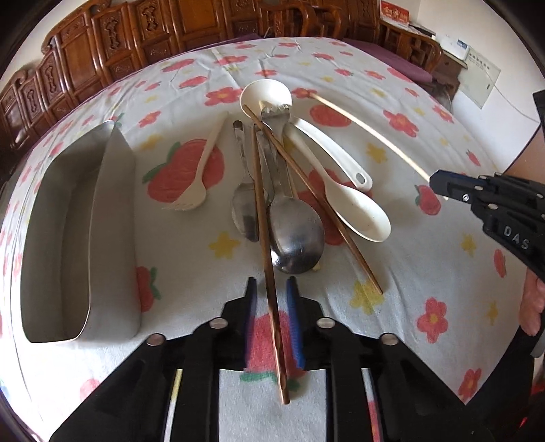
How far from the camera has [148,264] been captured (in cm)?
13.8

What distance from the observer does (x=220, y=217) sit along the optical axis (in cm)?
15.4

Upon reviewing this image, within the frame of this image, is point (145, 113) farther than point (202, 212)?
Yes

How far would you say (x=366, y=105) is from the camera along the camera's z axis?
8.93 inches

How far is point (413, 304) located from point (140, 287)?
0.203 meters

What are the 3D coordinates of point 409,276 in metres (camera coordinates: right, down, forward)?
(0.104, 0.034, 0.131)

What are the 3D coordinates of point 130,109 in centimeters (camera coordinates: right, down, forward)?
(-23.9, -20.7, 24.8)

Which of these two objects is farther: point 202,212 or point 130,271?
point 202,212

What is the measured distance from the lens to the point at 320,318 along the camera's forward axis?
8.2 cm

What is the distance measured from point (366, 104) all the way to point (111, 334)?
35.9 centimetres

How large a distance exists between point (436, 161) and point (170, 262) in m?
0.298

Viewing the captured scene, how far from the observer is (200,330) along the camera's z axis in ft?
0.237

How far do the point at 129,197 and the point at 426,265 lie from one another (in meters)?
0.261

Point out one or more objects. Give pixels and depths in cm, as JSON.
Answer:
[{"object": "metal fork", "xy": [276, 112], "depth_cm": 17.4}, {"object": "dark brown chopstick", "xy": [264, 218], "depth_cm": 13.8}, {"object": "flowered tablecloth", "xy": [392, 85], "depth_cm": 27.4}, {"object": "metal tray", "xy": [112, 204], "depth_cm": 12.3}, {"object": "large metal spoon", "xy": [296, 231], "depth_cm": 12.9}]

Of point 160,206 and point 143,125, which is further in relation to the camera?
point 143,125

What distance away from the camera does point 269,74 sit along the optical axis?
0.266 meters

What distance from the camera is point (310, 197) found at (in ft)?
0.524

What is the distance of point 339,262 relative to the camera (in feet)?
0.453
